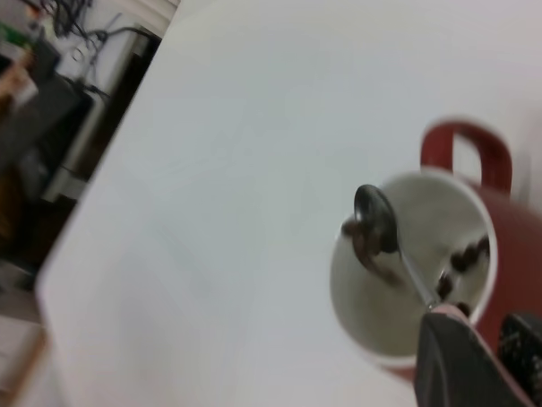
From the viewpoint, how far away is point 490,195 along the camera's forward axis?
0.690ft

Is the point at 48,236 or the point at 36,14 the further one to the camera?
the point at 36,14

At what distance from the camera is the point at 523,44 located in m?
0.314

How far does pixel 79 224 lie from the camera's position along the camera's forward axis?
2.528ft

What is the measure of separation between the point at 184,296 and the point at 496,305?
13.69 inches

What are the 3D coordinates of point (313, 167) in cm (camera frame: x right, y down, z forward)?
(3.2, -2.8, 42.0)

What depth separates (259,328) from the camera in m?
0.402

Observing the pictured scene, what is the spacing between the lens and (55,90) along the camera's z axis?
1.383 m

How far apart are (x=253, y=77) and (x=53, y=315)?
0.428 metres

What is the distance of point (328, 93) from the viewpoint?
437mm

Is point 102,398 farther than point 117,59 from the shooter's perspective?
No

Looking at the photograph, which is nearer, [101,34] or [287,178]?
[287,178]

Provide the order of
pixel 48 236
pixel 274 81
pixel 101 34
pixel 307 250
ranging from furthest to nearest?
pixel 48 236 → pixel 101 34 → pixel 274 81 → pixel 307 250

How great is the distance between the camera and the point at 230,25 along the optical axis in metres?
0.619

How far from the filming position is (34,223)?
65.26 inches

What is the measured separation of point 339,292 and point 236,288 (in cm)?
21.2

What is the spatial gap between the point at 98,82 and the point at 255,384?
1044 millimetres

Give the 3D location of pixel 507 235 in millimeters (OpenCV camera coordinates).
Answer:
(83, 11, 194)

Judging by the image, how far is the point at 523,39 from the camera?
0.315 metres

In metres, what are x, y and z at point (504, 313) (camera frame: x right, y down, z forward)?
(0.079, 0.037, 0.188)

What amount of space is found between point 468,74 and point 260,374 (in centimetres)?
24.1

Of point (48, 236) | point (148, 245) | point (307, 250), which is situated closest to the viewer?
point (307, 250)

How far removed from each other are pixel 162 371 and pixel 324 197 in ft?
0.713
